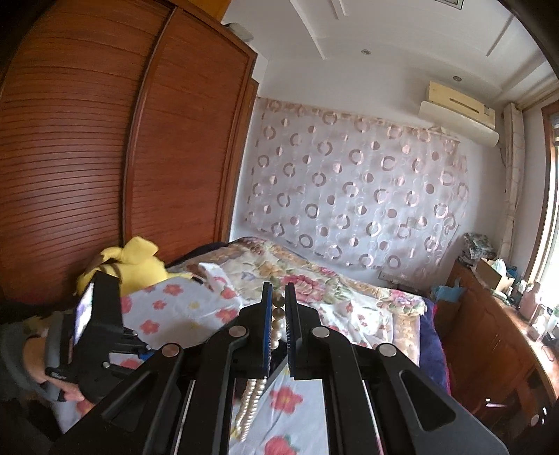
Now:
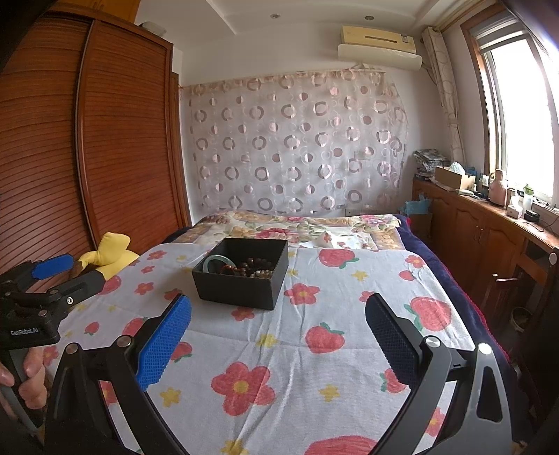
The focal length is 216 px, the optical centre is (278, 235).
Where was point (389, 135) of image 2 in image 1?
[446, 211]
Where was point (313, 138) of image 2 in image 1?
[372, 191]
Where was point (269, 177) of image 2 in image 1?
[317, 217]
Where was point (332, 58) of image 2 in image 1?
[413, 113]
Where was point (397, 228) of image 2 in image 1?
[420, 316]
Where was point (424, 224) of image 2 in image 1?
[449, 311]
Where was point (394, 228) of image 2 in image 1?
[417, 315]
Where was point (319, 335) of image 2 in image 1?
[278, 445]
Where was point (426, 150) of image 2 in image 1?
[477, 235]
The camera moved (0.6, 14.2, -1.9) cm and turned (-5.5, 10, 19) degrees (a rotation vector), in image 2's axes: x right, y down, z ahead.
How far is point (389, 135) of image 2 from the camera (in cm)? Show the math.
Same point in image 1: (446, 211)
Lens distortion: too large to triangulate
Depth by eye ≈ 175.3 cm
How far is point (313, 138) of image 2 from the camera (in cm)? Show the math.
Same point in image 1: (372, 191)
Lens distortion: too large to triangulate
Depth by eye ≈ 192.0 cm
